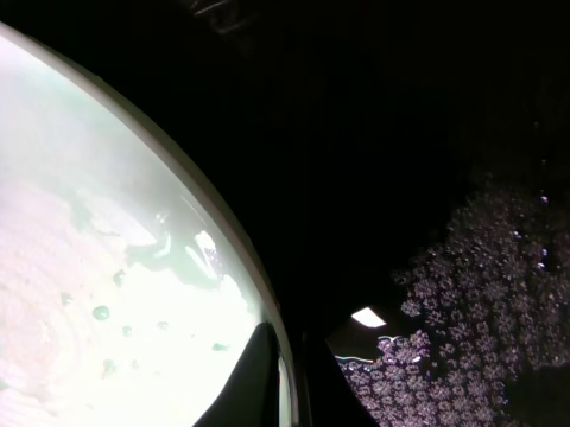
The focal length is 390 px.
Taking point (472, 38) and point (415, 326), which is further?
point (415, 326)

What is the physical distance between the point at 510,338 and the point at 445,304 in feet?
0.057

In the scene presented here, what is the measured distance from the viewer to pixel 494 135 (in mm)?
73

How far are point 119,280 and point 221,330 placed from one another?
29mm

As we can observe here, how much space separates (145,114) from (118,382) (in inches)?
3.15

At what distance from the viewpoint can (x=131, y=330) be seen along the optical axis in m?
0.104

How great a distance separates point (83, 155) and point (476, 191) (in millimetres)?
85

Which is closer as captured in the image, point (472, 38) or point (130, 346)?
point (472, 38)

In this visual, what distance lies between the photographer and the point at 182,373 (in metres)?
0.106

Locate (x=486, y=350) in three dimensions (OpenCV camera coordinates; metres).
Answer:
(0.048, 0.033, 0.093)

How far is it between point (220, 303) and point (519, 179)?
0.233ft

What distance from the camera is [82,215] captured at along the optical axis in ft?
0.305

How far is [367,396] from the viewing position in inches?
4.13

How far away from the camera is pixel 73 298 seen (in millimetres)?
103

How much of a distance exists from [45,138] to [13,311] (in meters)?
0.056

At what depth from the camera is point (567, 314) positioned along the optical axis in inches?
3.36

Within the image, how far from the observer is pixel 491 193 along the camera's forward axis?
0.078 m

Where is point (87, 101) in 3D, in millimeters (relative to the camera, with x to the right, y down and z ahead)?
(-42, -24, 81)

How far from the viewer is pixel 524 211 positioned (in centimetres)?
7.8

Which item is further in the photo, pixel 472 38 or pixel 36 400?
pixel 36 400

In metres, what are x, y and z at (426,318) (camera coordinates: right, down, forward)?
(0.034, 0.025, 0.092)
